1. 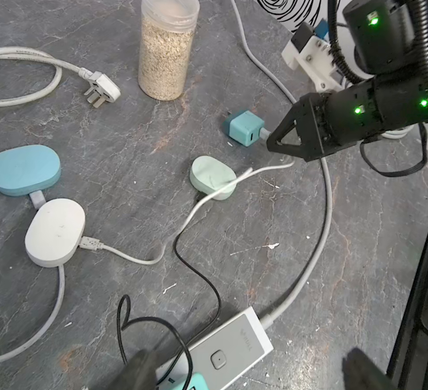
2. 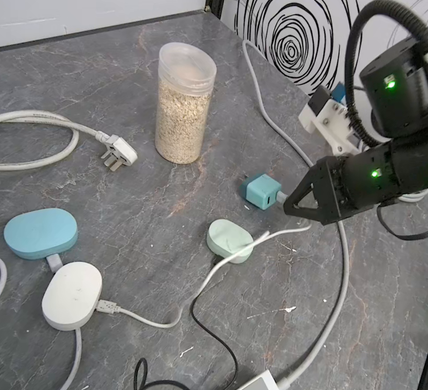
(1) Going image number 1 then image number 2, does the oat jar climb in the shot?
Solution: no
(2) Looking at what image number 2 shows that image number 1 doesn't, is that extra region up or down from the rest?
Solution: up
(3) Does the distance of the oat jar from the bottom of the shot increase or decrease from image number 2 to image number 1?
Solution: increase
